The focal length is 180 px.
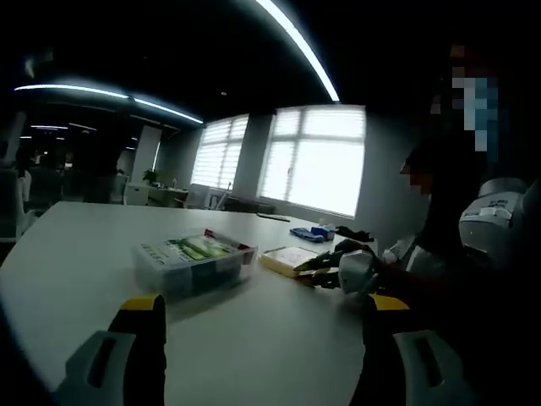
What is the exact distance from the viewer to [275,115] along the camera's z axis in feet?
10.137

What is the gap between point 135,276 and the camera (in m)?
0.249

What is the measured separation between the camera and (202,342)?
0.165 metres

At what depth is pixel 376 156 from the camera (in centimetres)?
204.0

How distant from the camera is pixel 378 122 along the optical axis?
1995 mm

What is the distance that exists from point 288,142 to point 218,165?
1817 mm

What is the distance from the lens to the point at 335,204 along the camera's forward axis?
2410 mm

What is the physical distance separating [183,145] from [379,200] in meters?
5.434

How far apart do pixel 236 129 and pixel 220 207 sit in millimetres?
2071

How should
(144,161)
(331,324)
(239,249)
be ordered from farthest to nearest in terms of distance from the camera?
(144,161) → (239,249) → (331,324)

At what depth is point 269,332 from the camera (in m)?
0.213

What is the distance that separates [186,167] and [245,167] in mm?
2347

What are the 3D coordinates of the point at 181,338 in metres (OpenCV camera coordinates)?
(-0.105, 0.150, 0.159)

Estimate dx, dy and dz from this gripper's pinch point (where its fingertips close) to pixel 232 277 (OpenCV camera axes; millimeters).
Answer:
(-71, 79, 229)

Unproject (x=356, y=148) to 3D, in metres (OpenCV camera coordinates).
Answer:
(1.267, -0.949, 2.229)

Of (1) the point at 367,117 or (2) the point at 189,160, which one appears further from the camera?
(2) the point at 189,160

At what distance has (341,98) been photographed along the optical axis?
2307mm

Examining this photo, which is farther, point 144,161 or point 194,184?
point 144,161

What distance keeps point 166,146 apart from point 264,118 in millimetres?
4409

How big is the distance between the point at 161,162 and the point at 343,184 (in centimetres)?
623.5

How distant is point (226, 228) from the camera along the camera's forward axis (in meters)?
0.824

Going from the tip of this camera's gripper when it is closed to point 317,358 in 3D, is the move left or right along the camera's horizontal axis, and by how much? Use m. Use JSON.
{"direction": "right", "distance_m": 0.065}

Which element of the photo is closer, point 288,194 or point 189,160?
point 288,194

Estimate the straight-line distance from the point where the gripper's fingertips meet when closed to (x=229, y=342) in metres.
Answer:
0.129

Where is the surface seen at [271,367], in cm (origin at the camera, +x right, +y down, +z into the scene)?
(0.4, 17.3, 14.8)

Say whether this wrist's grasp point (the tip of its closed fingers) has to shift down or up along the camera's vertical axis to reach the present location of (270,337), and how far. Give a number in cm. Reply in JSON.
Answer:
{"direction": "down", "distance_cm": 11.7}

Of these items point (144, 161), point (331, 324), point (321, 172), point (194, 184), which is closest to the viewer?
point (331, 324)
